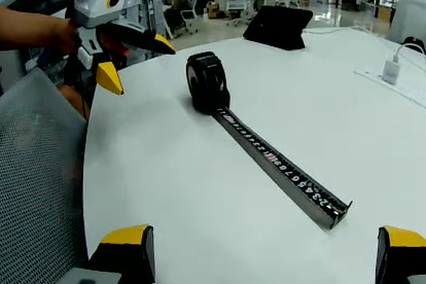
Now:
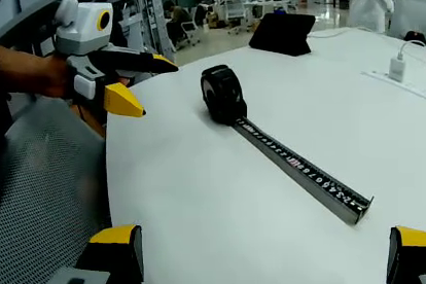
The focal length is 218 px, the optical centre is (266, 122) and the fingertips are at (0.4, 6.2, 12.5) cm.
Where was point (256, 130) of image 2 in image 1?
[237, 121]
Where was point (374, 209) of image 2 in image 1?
[350, 215]
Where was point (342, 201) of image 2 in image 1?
[317, 203]
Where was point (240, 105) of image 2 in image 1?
[223, 94]
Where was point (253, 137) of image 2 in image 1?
[233, 128]
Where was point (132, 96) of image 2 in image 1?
[117, 78]
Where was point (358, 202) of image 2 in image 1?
[335, 205]
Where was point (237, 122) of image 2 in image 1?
[218, 112]
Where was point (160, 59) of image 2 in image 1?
[160, 40]
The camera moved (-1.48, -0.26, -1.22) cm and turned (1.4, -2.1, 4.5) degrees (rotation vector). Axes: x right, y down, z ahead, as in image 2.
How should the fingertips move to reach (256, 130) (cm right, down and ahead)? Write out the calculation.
In image 1: (237, 121)
Lens distortion: small
Corrected for the turn = (237, 121) rotated by (-1.4, 2.1, -4.5) degrees = (245, 128)
Disparity in x = 245 − 256 = -11 px
Pixels from centre = 245 − 266 = -21 px
Depth = (focal length × move right − pixels from centre × move ahead) ÷ disparity = (218 × (-1.48) − (-21) × (-1.22)) ÷ (-11) = (-322.64 − 25.62) ÷ (-11) = -348.26 ÷ (-11) = 31.7 cm
Right of the camera = (x − centre x) × depth ÷ focal length = (256 − 266) × 31.7 ÷ 218 = -1.5 cm
Down from the camera = (y − centre y) × depth ÷ focal length = (130 − 122) × 31.7 ÷ 218 = 1.2 cm
Offset = (right, down, depth) − fingertips = (-1.5, 1.2, 31.7) − (0.4, 6.2, 12.5) = (-1.9, -5.0, 19.2) cm
If I closed now, would that point be between the fingertips? no
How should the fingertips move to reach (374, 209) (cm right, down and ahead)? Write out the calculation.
In image 1: (350, 215)
Lens distortion: too large to triangulate
Depth by eye ≈ 19.4 cm
Right of the camera ≈ 11.2 cm
Down from the camera ≈ 9.0 cm
Offset = (right, down, depth) − fingertips = (11.2, 9.0, 19.4) − (0.4, 6.2, 12.5) = (10.8, 2.8, 6.9) cm
If I closed now, would that point be between the fingertips? no
